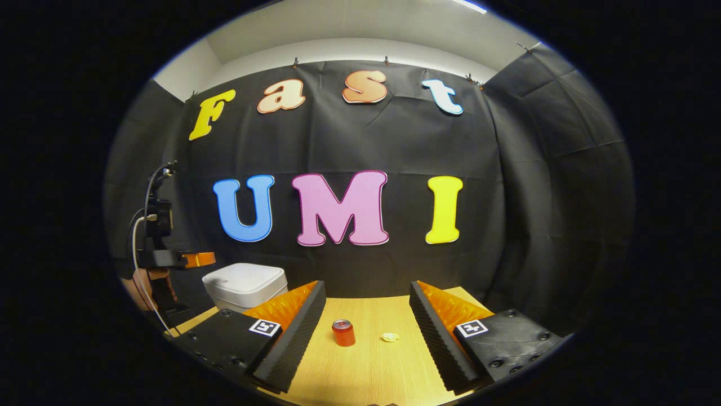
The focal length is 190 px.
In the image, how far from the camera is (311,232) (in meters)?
0.681

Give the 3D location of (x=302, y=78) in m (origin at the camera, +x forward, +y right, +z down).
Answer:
(0.661, -0.307, -0.755)

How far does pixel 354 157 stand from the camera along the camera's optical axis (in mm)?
681

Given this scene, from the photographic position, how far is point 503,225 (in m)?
0.733

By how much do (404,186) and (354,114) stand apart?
414 mm

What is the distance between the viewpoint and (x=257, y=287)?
1.050 ft

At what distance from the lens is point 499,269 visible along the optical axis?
2.328 feet

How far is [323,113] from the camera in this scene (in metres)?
0.666

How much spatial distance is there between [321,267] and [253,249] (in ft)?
1.055

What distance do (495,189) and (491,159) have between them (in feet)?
0.588

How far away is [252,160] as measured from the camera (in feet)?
2.150

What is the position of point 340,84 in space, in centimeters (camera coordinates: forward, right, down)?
(67.9, -10.4, -67.2)

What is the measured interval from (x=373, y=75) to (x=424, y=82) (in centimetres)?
27.3

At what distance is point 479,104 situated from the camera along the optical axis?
2.358ft

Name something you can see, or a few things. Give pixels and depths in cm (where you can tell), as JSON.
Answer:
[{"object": "red pop can", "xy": [343, 332], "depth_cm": 39.6}, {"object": "wooden desktop", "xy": [372, 367]}]
